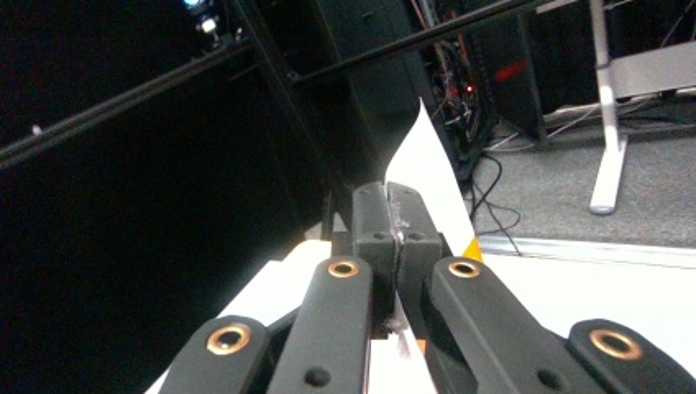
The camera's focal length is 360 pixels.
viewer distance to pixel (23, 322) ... 870 millimetres
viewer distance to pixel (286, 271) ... 579 millimetres
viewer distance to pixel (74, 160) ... 940 millimetres
